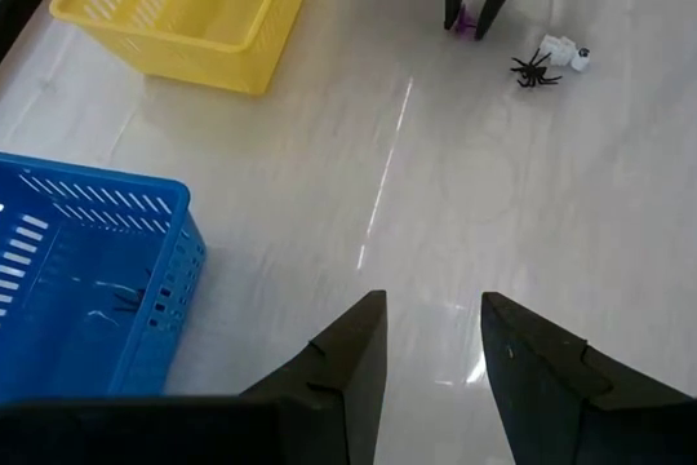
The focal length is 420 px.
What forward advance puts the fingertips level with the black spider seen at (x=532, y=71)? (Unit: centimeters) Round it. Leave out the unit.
21
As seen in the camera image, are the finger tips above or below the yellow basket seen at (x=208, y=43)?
below
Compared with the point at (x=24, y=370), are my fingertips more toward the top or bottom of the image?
top
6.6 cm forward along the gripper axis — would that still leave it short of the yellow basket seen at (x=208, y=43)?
yes
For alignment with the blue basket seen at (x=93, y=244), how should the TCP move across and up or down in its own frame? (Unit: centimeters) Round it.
18 left, then 3 down
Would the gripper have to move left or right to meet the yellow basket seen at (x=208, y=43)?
left
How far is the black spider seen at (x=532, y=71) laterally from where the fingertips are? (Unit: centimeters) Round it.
8 right
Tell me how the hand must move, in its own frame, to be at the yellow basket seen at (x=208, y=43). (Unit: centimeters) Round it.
11 left, then 8 up, then 14 forward
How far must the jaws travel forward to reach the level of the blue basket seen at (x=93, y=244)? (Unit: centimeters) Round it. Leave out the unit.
12
